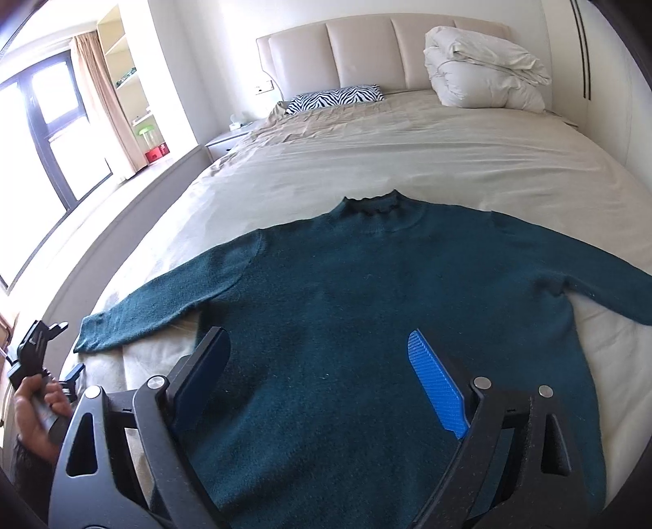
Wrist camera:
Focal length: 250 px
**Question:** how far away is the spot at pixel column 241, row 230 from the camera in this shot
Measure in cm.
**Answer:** 51.2 centimetres.

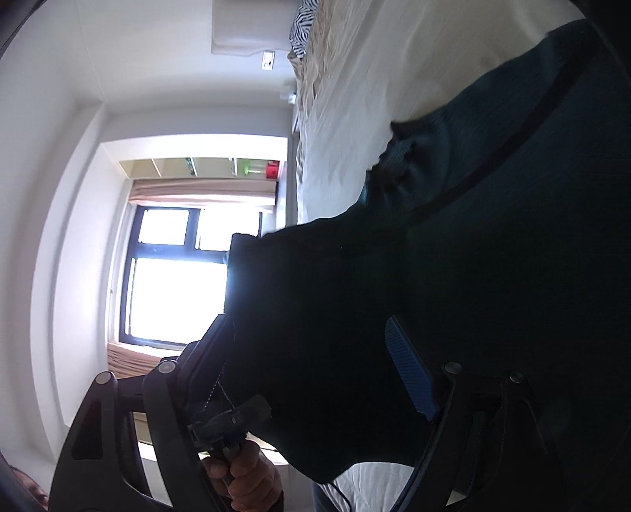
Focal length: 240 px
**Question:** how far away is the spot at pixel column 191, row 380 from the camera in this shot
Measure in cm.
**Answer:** 6.6 centimetres.

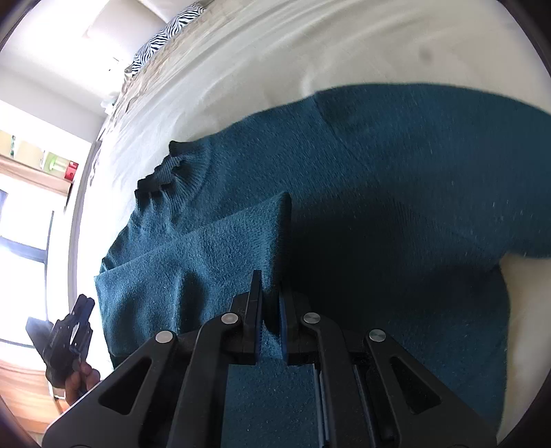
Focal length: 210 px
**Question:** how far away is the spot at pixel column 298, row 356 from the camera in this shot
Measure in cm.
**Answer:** 6.6 centimetres.

